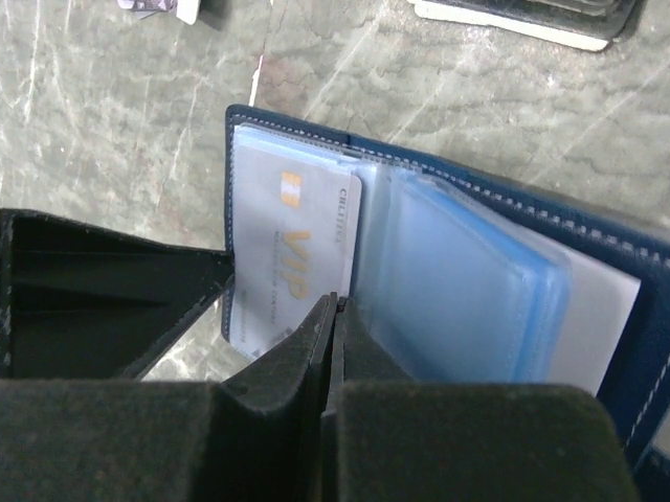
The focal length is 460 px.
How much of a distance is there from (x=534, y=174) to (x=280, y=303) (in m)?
0.102

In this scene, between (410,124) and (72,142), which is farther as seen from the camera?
(72,142)

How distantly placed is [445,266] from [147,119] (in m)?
0.163

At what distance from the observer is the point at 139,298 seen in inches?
6.05

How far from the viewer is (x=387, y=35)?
0.417 ft

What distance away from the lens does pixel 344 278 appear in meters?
0.150

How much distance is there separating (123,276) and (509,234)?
0.409ft

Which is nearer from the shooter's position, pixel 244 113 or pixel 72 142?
pixel 244 113

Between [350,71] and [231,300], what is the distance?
10.7 centimetres

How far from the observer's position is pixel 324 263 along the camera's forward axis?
153 mm

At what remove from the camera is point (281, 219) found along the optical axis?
160mm

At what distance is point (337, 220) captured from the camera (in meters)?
0.144

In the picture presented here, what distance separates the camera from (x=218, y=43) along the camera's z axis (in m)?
0.171

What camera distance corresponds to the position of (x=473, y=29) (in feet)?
0.368

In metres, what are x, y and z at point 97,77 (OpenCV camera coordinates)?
(-0.119, -0.087, 0.231)

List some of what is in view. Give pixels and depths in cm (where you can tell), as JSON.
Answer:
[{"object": "pale blue sleeves", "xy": [458, 283], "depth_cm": 11.5}, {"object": "flat black rectangle", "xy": [531, 14]}]

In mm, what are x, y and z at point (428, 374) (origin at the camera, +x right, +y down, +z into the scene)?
(27, 36, 130)
